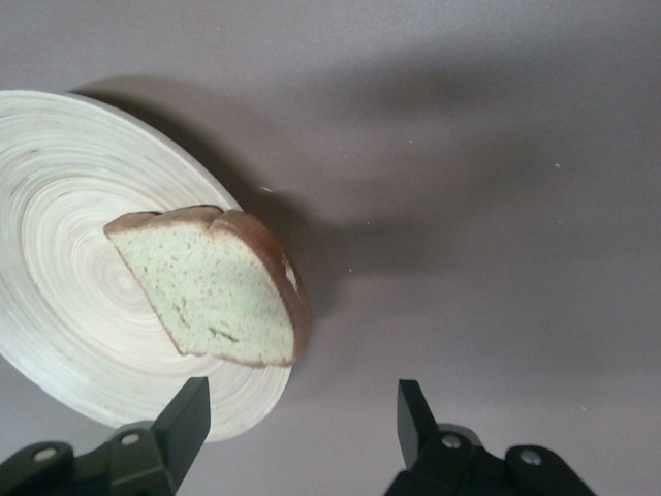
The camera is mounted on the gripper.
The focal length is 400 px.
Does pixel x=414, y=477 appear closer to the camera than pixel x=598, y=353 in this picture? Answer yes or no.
yes
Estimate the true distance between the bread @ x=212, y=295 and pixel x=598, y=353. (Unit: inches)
approximately 10 inches
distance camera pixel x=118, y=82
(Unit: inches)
approximately 10 inches
